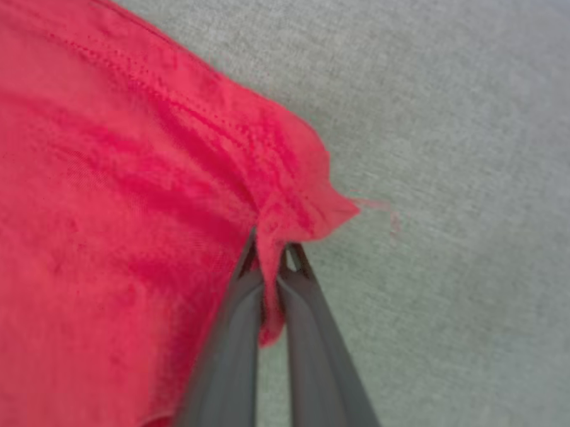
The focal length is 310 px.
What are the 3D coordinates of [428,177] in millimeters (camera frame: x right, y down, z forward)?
(58, -14, 127)

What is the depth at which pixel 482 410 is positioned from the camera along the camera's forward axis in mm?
141

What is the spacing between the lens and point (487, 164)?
0.132 meters

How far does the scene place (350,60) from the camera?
0.120 meters

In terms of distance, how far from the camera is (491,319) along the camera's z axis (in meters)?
0.136

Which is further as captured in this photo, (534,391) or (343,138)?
(534,391)

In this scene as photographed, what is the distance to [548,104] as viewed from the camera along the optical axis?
0.447ft

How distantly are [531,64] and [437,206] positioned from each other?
7.7 centimetres

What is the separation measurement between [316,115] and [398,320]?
0.089 meters

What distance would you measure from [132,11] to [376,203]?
0.386 feet

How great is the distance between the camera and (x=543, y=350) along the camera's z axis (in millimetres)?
143

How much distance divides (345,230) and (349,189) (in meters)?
0.016

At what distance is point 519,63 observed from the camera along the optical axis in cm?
13.4

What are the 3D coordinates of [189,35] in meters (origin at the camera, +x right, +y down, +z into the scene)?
(-0.035, -0.066, 0.111)

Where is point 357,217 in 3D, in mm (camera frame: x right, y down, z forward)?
(28, 2, 123)

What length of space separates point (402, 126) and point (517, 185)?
0.192 ft

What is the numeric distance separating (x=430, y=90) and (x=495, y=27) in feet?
0.141

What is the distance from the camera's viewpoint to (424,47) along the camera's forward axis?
0.125 meters

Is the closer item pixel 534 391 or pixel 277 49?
pixel 277 49

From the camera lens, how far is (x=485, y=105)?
13.1cm
